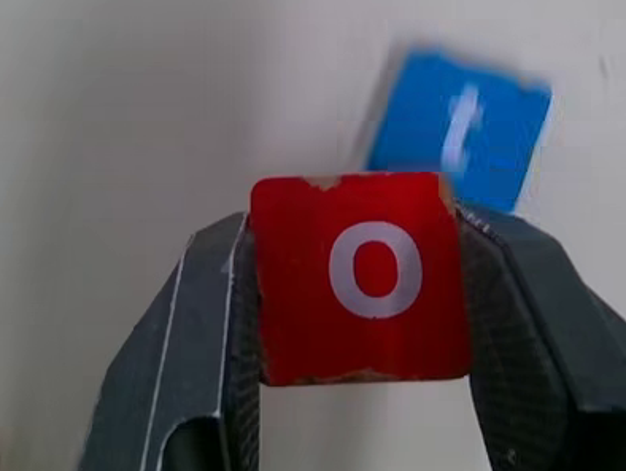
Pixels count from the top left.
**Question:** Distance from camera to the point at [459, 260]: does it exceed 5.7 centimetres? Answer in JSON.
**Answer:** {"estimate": true}

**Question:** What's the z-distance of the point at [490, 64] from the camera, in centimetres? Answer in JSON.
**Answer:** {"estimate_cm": 14.3}

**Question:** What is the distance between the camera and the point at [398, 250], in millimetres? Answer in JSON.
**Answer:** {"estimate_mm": 94}

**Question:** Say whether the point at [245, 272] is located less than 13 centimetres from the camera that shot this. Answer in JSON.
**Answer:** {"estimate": true}

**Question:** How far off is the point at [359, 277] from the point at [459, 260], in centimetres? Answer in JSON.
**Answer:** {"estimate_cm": 1.5}

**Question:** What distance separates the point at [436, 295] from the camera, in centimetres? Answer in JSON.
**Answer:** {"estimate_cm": 9.3}

